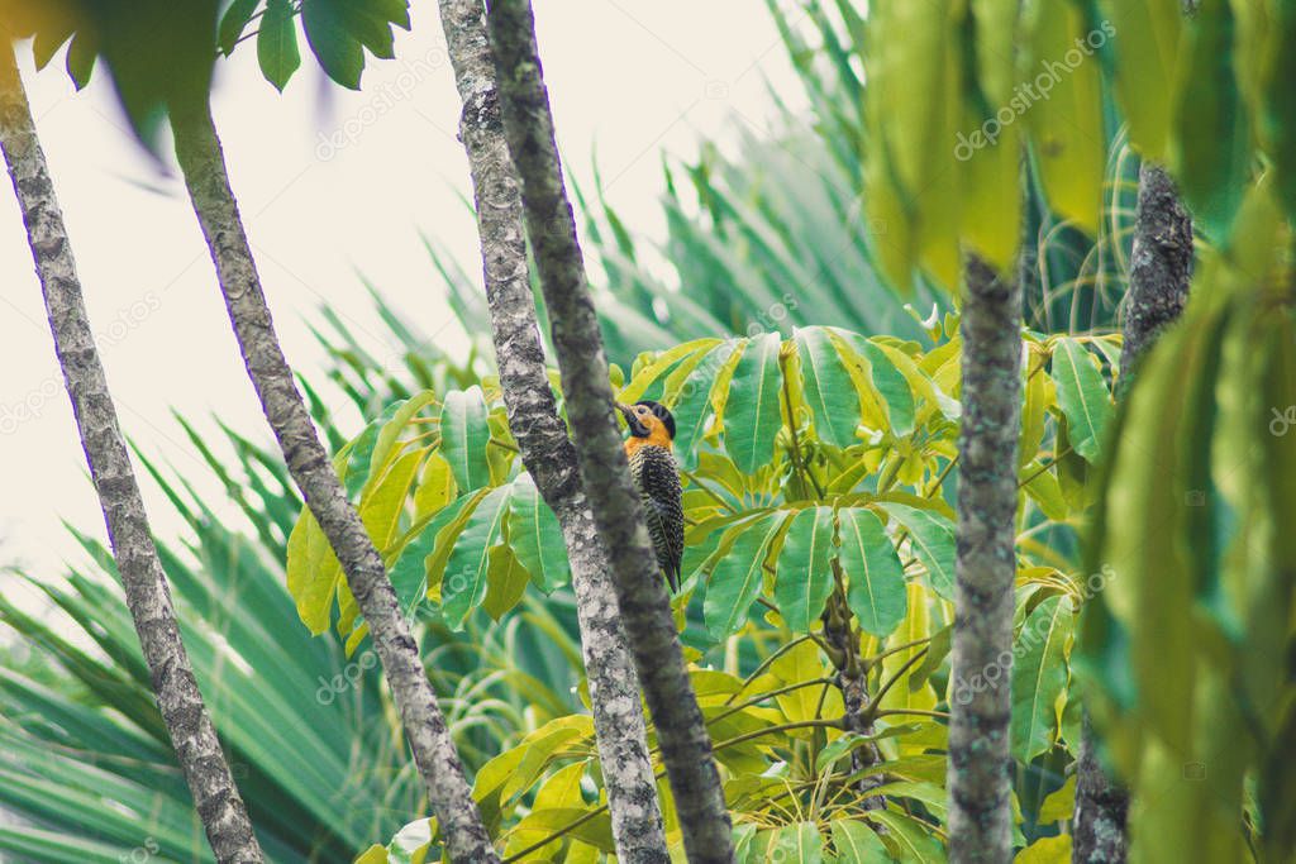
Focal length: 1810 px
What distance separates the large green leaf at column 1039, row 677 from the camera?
about 236 cm
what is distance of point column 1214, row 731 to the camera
about 124 cm
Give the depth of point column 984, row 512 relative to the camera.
about 157 cm
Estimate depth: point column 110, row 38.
about 113 cm
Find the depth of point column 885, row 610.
about 237 cm
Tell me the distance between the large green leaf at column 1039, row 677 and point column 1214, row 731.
about 112 cm
